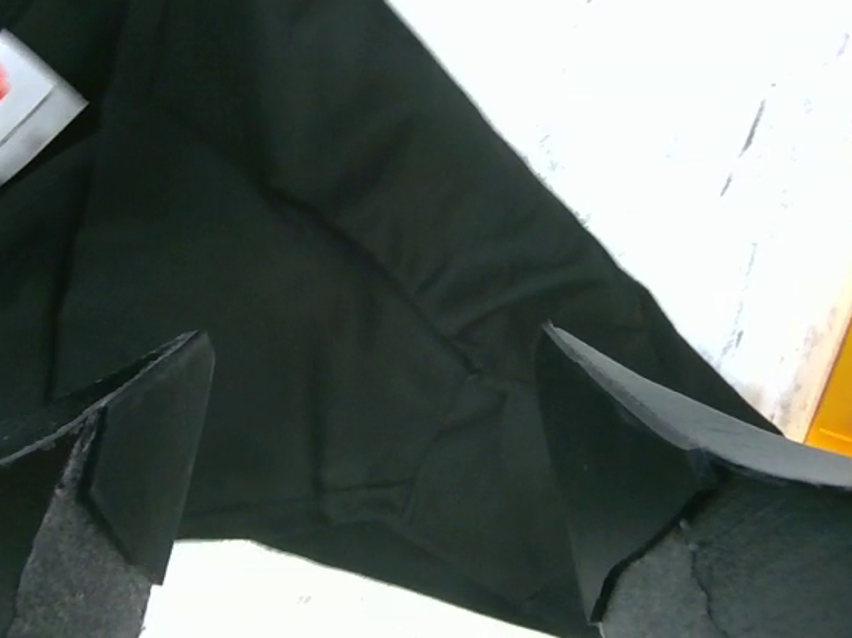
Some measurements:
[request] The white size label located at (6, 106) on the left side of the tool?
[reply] Yes
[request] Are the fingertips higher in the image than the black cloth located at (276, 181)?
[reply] No
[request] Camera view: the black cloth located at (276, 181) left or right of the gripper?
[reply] left
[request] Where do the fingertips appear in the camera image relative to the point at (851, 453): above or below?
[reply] Above
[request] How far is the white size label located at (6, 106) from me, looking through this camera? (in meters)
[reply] 0.16
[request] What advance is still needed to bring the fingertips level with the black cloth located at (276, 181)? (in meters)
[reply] 0.07
